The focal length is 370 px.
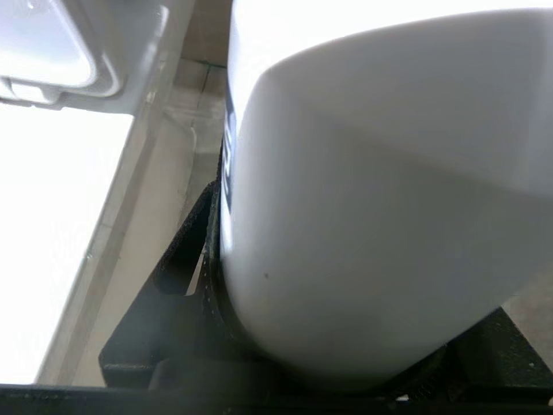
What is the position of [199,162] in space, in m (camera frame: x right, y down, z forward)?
(-0.143, -0.084, 0.688)

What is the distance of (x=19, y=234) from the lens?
0.775 feet

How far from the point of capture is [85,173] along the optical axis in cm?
24.3

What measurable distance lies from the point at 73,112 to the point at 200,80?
506 mm

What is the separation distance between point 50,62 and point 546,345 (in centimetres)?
76.4

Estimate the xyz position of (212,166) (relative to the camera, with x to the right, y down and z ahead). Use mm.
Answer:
(-120, -77, 691)

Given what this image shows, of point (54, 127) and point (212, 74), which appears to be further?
point (212, 74)

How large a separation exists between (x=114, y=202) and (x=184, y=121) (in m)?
0.484

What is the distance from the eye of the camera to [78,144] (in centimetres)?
24.4

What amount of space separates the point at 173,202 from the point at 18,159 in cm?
38.5

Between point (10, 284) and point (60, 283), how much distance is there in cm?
3.2

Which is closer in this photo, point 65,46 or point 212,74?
point 65,46

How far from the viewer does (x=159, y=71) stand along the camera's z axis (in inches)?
10.19

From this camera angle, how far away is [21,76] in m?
0.216

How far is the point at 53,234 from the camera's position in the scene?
0.779 ft

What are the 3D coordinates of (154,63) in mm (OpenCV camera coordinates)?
(-84, -99, 253)

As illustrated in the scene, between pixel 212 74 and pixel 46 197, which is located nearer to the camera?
pixel 46 197

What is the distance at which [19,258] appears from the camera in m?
0.234

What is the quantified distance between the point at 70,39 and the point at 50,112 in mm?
79

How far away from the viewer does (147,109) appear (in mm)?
255

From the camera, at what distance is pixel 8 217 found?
0.237 meters
